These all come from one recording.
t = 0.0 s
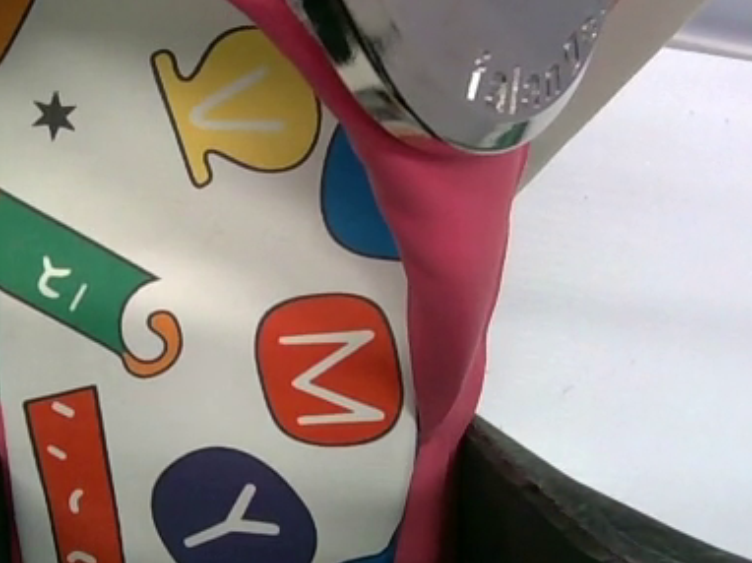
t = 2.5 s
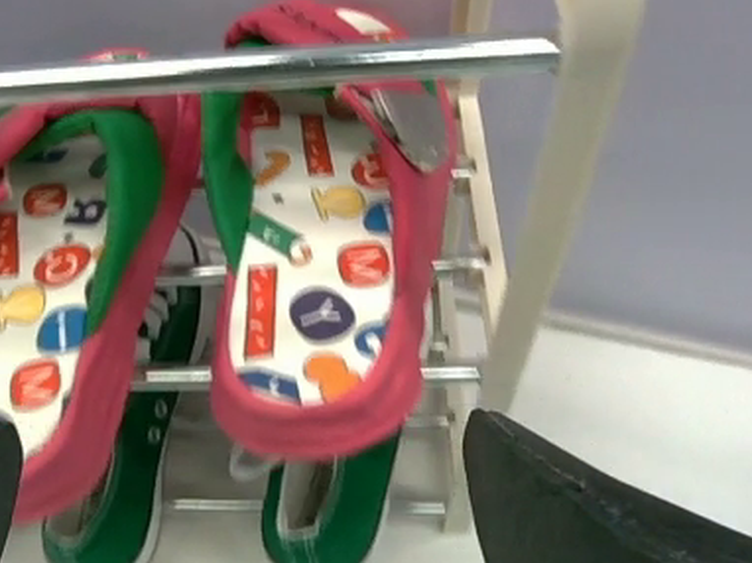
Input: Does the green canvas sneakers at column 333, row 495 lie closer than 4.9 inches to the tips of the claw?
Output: no
